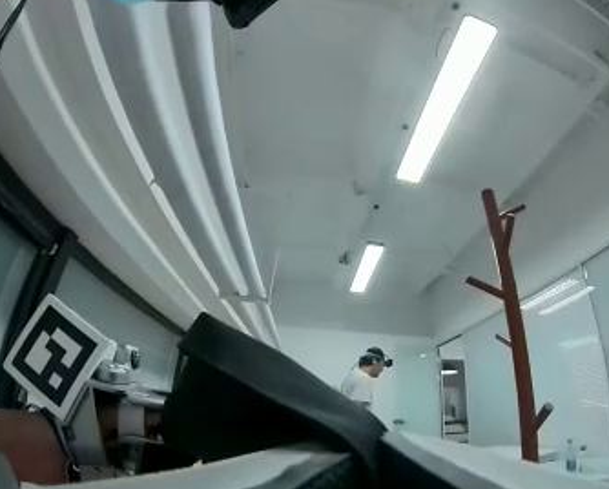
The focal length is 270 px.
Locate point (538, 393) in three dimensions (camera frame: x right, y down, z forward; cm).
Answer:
(223.5, 139.5, 178.0)

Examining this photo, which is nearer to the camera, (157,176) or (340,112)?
(157,176)

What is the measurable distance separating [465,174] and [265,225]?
251.0cm

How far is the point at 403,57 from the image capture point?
6.035 feet

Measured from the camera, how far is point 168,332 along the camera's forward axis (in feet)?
8.031

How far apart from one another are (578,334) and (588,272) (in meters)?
0.571

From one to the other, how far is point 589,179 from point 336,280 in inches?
152.89

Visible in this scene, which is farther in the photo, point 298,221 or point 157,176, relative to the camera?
point 298,221

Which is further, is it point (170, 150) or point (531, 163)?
point (531, 163)

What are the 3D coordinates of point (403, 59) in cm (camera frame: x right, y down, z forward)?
(66.0, -141.8, 184.6)

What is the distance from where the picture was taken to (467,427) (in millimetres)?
2804

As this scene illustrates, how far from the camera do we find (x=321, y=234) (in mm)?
3766

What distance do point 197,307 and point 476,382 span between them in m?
3.478

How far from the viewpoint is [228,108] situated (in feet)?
7.954

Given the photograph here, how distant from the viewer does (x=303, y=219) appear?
3557mm

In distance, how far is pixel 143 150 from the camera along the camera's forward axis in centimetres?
108.0

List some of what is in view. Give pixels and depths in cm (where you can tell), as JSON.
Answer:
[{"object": "coat rack", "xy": [516, 332], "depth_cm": 42.3}, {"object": "clothing", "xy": [261, 384]}]

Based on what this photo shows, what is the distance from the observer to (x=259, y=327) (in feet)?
10.137
